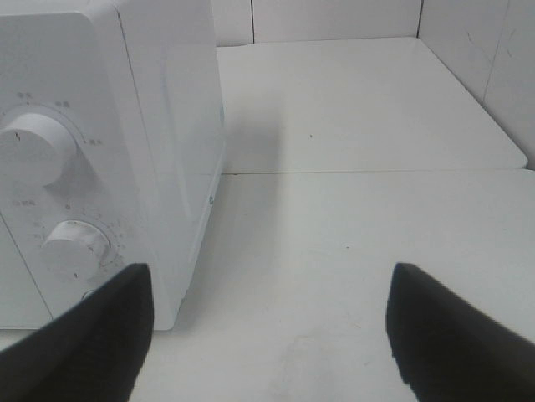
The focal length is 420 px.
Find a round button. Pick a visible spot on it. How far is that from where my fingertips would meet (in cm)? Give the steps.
Where the fingertips would meet: at (268, 293), depth ≈ 12.0 cm
Round button: at (38, 146), depth ≈ 22.0 cm
Ahead = object depth − fingertip depth = 22.0 − 12.0 = 10.0 cm
Right of the fingertips ≈ -12.0 cm
Down from the fingertips ≈ -5.1 cm
Straight-line distance = √(ahead² + right² + down²) = √(10.0² + (-12.0)² + (-5.1)²) = 16.4 cm
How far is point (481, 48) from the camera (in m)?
0.674
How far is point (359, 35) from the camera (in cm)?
99.1
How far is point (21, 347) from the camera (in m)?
0.074
